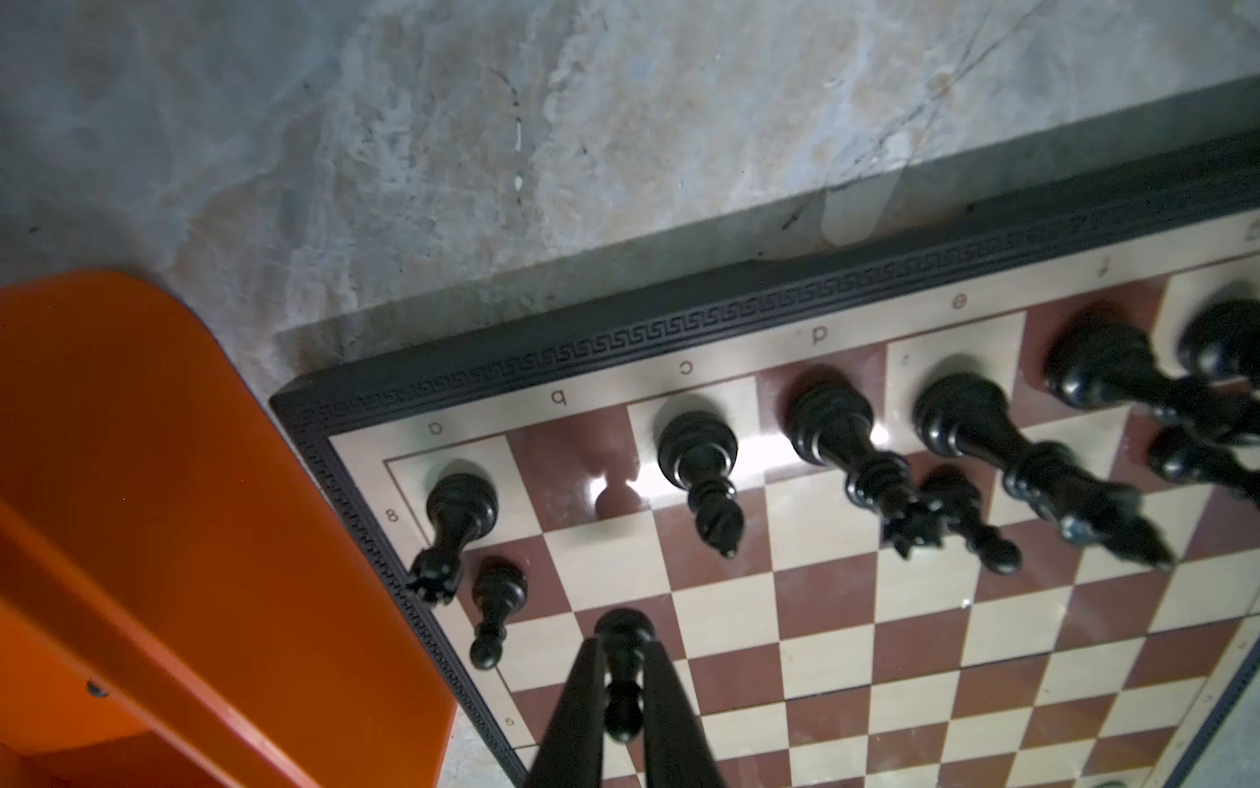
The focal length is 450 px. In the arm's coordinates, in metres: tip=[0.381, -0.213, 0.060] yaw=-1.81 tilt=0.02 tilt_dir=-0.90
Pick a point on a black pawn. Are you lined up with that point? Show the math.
Black pawn: at (622, 672)
Spot straight below the gripper: (617, 623)
Offset right in the picture ≈ 0.001 m
Offset up in the picture ≈ -0.005 m
Picture right, in the arm's axes = (cos(yaw), sin(yaw)) = (cos(-1.81), sin(-1.81)) = (-0.237, -0.972)
Picture up, in the arm's axes = (-sin(yaw), cos(yaw)) = (0.972, -0.237)
Move = offset right × picture right + offset up × picture up = 0.001 × (-0.237, -0.972) + (-0.005) × (0.972, -0.237) = (-0.005, 0.000) m
Goal = tip + move = (0.381, -0.213) + (-0.005, 0.000) = (0.376, -0.213) m
Length of the move = √((-0.005)² + 0.000²) = 0.005 m
Lined up (within 0.02 m)? 0.005 < 0.02, so yes
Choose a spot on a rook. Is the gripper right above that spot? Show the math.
Rook: at (457, 519)
Spot straight below the gripper: (617, 623)
Offset right in the picture ≈ -0.038 m
Offset up in the picture ≈ 0.017 m
Picture right, in the arm's axes = (cos(yaw), sin(yaw)) = (cos(-1.81), sin(-1.81)) = (-0.237, -0.972)
Picture up, in the arm's axes = (-sin(yaw), cos(yaw)) = (0.972, -0.237)
Move = offset right × picture right + offset up × picture up = -0.038 × (-0.237, -0.972) + 0.017 × (0.972, -0.237) = (0.026, 0.033) m
Goal = tip + move = (0.381, -0.213) + (0.026, 0.033) = (0.407, -0.180) m
Length of the move = √(0.026² + 0.033²) = 0.042 m
Lined up (within 0.02 m)? 0.042 ≥ 0.02, so no
